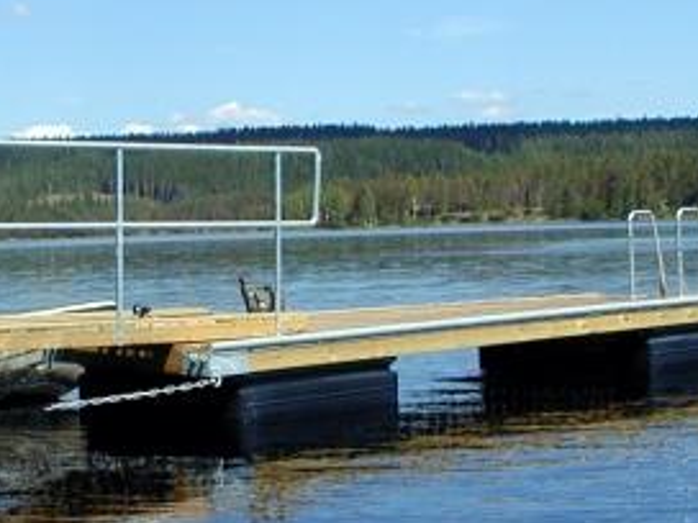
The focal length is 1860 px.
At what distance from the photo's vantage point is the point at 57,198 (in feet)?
61.6

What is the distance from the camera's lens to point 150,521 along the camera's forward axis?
14441 mm

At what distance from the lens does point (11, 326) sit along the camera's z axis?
54.9ft

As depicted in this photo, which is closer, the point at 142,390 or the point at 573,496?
the point at 573,496

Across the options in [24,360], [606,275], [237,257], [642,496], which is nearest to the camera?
[642,496]

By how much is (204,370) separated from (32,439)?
9.76ft

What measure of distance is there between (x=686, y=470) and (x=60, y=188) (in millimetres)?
6696

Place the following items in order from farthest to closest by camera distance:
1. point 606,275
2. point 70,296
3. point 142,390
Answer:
point 606,275 → point 70,296 → point 142,390

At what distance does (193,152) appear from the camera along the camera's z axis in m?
17.1

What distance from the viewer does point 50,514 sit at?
14977 mm

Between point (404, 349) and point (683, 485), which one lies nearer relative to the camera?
point (683, 485)

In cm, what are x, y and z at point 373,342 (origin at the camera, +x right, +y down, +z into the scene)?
(25, 82, 1891)

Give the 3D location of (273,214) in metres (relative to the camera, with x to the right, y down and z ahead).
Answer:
(-0.76, -0.47, 18.51)

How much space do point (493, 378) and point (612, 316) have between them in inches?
98.2

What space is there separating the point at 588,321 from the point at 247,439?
5082mm

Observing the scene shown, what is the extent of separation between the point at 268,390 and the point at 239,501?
2.90 meters

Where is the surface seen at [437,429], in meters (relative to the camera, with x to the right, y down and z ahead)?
(0.92, 1.76, 19.51)

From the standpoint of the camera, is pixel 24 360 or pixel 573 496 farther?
pixel 24 360

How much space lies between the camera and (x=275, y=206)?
17938 mm

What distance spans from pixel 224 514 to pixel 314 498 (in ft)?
2.86

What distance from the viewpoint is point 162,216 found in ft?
61.1

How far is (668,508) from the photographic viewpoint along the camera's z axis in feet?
47.5

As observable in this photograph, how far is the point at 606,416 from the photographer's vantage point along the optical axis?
2004 centimetres
